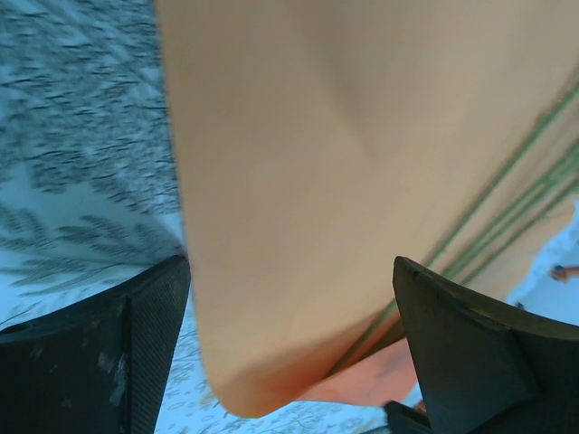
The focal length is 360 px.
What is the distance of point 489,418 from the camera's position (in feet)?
0.247

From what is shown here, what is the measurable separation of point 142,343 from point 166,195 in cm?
5.1

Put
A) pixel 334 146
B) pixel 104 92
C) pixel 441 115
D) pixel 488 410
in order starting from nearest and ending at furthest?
pixel 488 410
pixel 104 92
pixel 334 146
pixel 441 115

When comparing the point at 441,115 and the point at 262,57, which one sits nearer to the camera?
the point at 262,57

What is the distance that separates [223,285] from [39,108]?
0.359 ft

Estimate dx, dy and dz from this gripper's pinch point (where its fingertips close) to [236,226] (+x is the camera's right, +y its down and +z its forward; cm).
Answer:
(-2.3, -1.5, 0.8)

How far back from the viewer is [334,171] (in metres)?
0.172

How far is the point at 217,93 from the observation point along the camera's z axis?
11.7cm

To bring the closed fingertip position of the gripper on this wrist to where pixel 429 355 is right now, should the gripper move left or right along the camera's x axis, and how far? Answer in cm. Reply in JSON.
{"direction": "right", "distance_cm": 4.2}

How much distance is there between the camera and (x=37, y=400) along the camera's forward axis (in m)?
0.064

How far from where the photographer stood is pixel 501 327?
0.238ft

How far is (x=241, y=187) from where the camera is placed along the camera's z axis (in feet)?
0.478

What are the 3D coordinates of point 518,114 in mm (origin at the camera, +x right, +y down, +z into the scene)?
(163, -72, 246)

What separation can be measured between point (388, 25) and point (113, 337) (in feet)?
0.474

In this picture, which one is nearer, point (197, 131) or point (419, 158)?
point (197, 131)

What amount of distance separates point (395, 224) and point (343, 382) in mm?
213

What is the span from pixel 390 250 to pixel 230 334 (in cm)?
12.8

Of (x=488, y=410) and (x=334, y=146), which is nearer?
(x=488, y=410)

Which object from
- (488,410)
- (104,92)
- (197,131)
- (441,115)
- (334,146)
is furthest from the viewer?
(441,115)

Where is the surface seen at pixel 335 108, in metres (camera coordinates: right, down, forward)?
(0.021, -0.046, 0.149)

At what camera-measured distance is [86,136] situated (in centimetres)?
10.2

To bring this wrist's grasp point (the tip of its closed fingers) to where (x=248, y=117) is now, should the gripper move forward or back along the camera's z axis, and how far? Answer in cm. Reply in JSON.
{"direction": "back", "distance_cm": 2.1}

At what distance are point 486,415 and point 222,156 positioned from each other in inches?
4.31

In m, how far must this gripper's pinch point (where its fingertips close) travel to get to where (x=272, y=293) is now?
0.062

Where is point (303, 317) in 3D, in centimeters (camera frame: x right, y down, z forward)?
(1.2, 6.9, 24.4)

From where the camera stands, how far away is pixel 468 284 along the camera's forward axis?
17.36 inches

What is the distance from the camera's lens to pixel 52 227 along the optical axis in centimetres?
11.2
